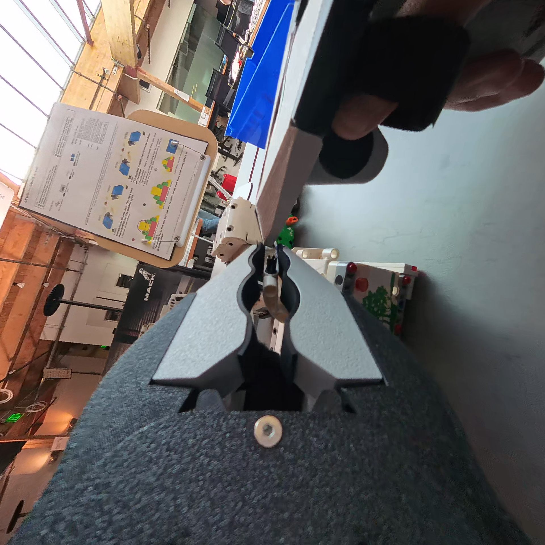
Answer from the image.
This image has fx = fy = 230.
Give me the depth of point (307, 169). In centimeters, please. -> That's 9.8 cm.
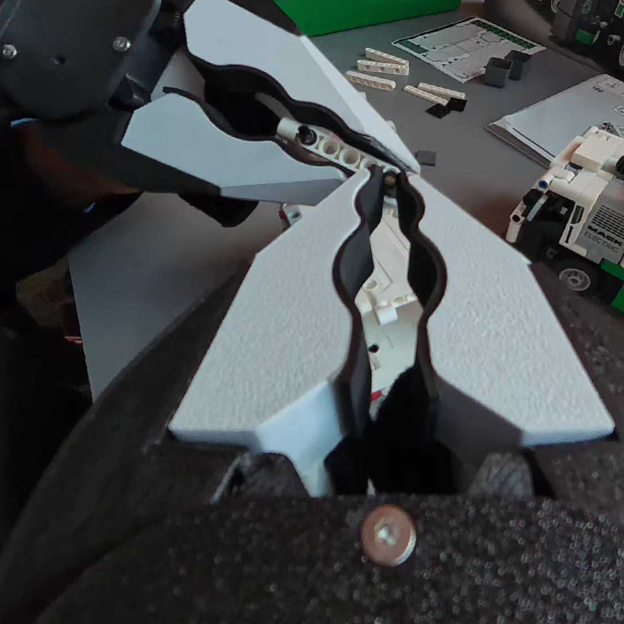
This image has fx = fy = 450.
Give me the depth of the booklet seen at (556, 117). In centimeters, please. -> That's 35.4 cm.
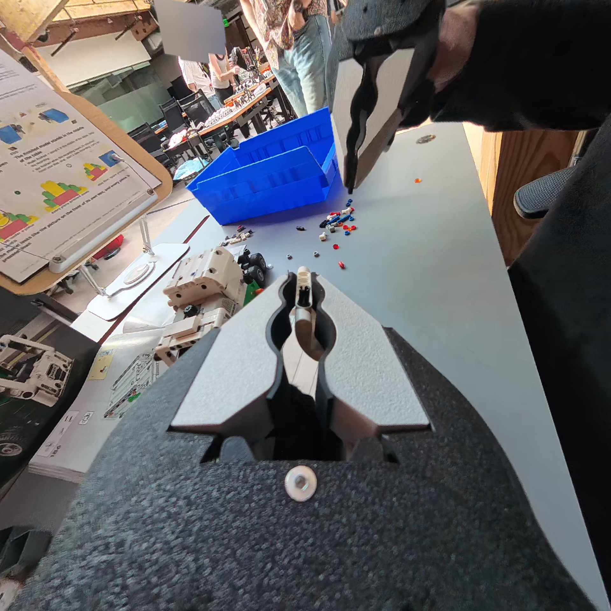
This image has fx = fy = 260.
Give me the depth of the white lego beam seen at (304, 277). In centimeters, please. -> That's 13.4 cm.
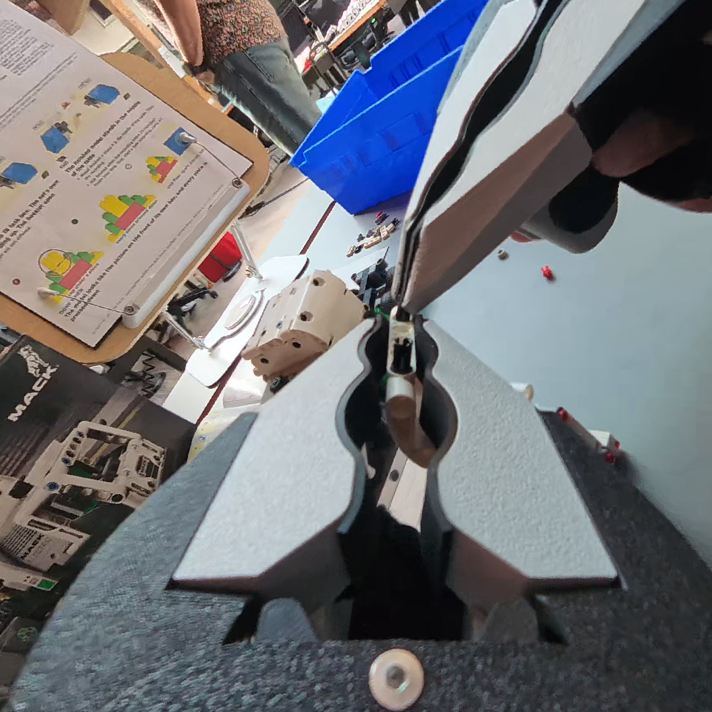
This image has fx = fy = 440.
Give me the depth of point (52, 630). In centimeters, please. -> That's 6.1 cm.
